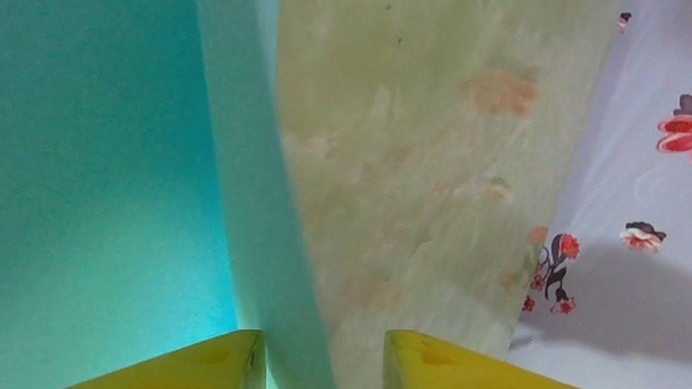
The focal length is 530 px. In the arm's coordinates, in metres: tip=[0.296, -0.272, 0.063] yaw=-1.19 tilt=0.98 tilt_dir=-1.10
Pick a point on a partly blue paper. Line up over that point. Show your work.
Partly blue paper: pixel (57, 230)
Spot straight below the gripper: (143, 232)
Error right in the image: about -0.018 m
Error up in the image: about 0.011 m
Image right, in the arm's axes = (cos(yaw), sin(yaw)) = (cos(-1.19), sin(-1.19)) = (0.372, -0.928)
Image up, in the arm's axes = (-sin(yaw), cos(yaw)) = (0.928, 0.372)
Move = error right * image right + error up * image up = -0.018 * (0.372, -0.928) + 0.011 * (0.928, 0.372) = (0.004, 0.021) m
Target = tip + move = (0.296, -0.272) + (0.004, 0.021) = (0.300, -0.251) m
Length of the move = sqrt(0.004^2 + 0.021^2) = 0.021 m
Lined up to begin with (within 0.02 m)? 0.021 >= 0.02, so no
